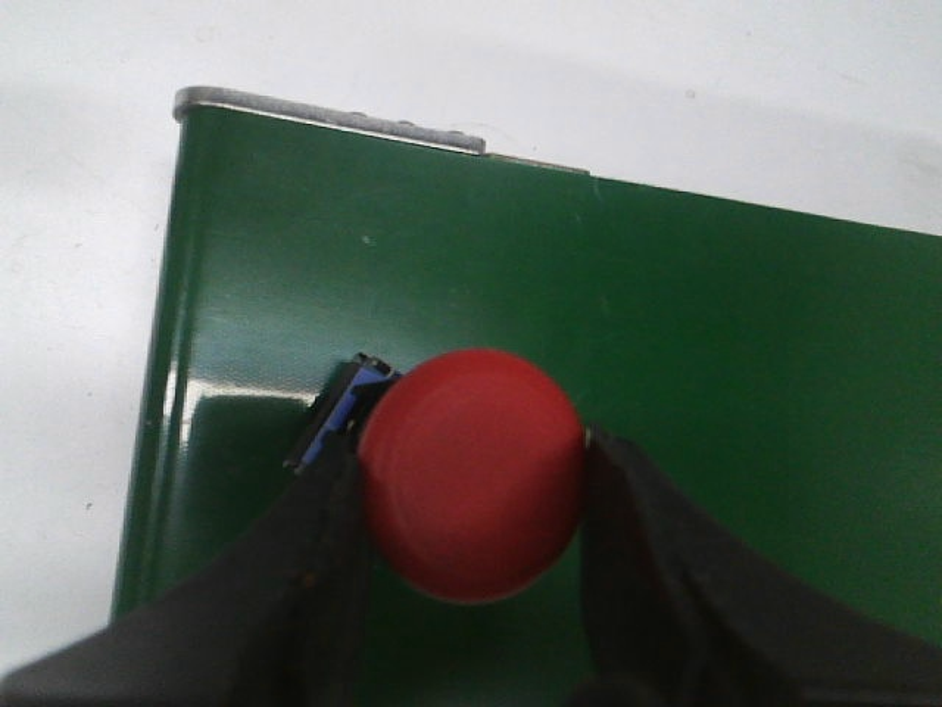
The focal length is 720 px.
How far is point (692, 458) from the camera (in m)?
0.209
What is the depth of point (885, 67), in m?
0.336
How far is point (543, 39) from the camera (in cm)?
29.1
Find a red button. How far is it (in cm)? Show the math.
Position in the image: (473, 448)
Opposite edges: (471, 349), (471, 601)
Size in pixels = 601 - 349 = 252 px
Actual size ≈ 4.1 cm
Distance = focal length × actual size / size in pixels = 720 × 4.1 / 252 = 11.7 cm
